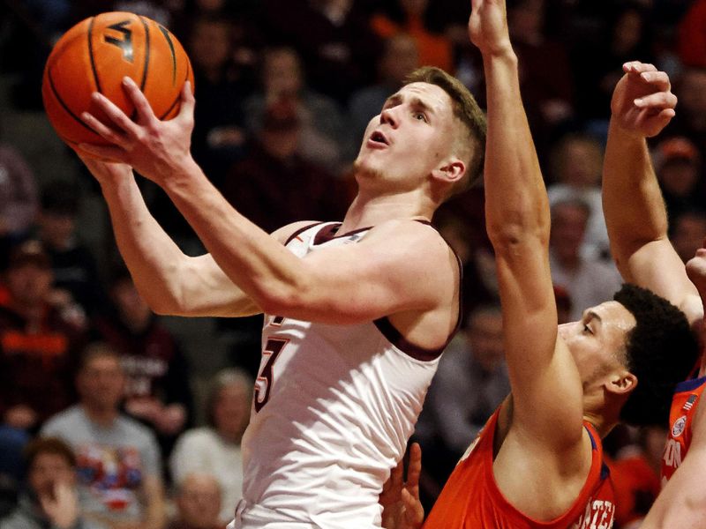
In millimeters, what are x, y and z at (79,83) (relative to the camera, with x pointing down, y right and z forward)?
(-468, -705, 6418)

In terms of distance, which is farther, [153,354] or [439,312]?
[153,354]

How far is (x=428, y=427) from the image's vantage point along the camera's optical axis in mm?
15000

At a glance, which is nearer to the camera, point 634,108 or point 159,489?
point 634,108

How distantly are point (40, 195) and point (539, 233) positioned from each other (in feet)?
34.9

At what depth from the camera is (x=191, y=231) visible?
1695 cm

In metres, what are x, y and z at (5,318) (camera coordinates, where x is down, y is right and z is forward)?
(0.32, -2.07, 14.84)

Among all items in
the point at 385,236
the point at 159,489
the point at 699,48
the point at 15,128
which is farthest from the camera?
the point at 699,48

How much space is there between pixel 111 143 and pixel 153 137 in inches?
13.5

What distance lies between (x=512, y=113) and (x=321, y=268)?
0.78 m

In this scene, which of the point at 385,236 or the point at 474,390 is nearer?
the point at 385,236

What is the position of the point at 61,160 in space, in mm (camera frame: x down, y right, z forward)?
(-778, -2188, 18656)

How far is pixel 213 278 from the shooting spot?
304 inches

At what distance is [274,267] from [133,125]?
488mm

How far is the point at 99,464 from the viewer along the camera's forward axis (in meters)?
14.0

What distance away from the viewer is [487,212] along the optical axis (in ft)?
22.7

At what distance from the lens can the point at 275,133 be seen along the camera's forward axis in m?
17.1

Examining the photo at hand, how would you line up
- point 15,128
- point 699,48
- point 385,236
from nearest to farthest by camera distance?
1. point 385,236
2. point 15,128
3. point 699,48

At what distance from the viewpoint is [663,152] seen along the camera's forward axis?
768 inches

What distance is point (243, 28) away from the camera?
19562 mm

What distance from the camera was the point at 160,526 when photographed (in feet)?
45.8

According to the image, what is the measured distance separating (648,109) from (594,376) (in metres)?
0.86

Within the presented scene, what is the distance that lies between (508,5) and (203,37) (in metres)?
5.07
